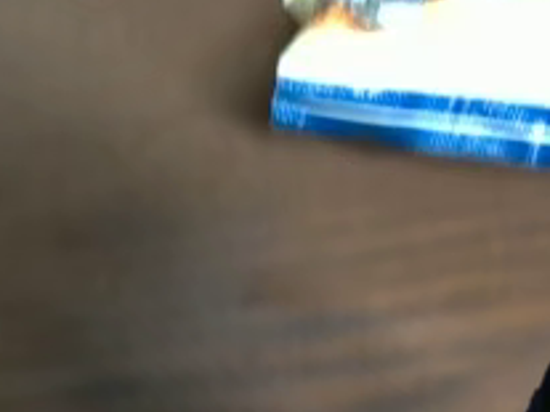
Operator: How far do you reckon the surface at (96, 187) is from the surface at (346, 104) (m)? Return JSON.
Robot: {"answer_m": 0.068}
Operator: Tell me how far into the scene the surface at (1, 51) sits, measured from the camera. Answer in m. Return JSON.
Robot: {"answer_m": 0.238}
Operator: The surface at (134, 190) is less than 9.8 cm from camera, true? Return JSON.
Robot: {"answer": false}
